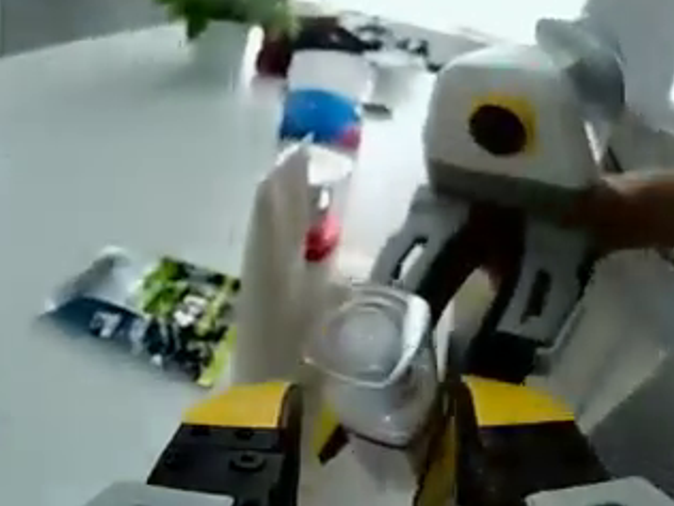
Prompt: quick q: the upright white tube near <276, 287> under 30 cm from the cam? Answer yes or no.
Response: yes

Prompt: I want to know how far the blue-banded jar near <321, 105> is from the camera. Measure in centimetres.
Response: Somewhere near 67.8 cm.

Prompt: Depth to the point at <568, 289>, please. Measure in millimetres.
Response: That's 157 mm.

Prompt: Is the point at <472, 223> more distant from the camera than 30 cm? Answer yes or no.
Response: no

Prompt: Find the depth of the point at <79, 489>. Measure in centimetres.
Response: 20.6 cm.

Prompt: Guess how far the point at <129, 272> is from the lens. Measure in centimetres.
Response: Depth: 36.7 cm.

